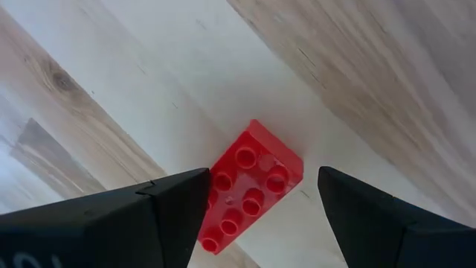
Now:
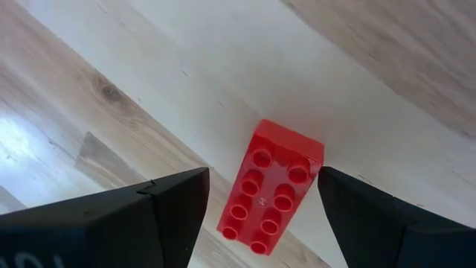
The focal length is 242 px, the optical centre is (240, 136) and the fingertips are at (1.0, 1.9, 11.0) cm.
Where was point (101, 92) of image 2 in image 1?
[51, 78]
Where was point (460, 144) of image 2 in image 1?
[387, 169]
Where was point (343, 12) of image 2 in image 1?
[297, 38]
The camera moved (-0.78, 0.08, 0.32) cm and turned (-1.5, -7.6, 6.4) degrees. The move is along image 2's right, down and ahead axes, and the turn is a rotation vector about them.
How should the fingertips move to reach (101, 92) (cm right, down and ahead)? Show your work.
In image 1: (51, 78)
Lens distortion: small
Without the rotation = (51, 78) rotated by (1.5, 7.6, -6.4) degrees = (92, 95)
Shift in x = 92 - 101 = -9 px, too small to triangulate
Depth ≈ 14.4 cm
Right of the camera = (x - centre x) × depth / focal length = (101 - 240) × 14.4 / 242 = -8.3 cm
Down from the camera = (y - centre y) × depth / focal length = (92 - 136) × 14.4 / 242 = -2.6 cm
Offset = (right, down, depth) - fingertips = (-8.3, -2.6, 14.4) - (1.0, 1.9, 11.0) = (-9.3, -4.5, 3.4) cm
Between the fingers? no
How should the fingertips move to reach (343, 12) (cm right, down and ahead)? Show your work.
In image 1: (297, 38)
Lens distortion: small
Without the rotation = (297, 38) rotated by (1.5, 7.6, -6.4) degrees = (321, 19)
Shift in x = 321 - 343 = -22 px
Pixels from centre = 321 - 240 = 81 px
Depth = (focal length × move right - pixels from centre × move ahead) / shift = (242 × (-0.78) - 81 × 0.32) / (-22) = (-188.76 - 25.92) / (-22) = -214.68 / (-22) = 9.8 cm
Right of the camera = (x - centre x) × depth / focal length = (343 - 240) × 9.8 / 242 = 4.2 cm
Down from the camera = (y - centre y) × depth / focal length = (12 - 136) × 9.8 / 242 = -5.0 cm
Offset = (right, down, depth) - fingertips = (4.2, -5.0, 9.8) - (1.0, 1.9, 11.0) = (3.2, -6.9, -1.2) cm
Between the fingers? no
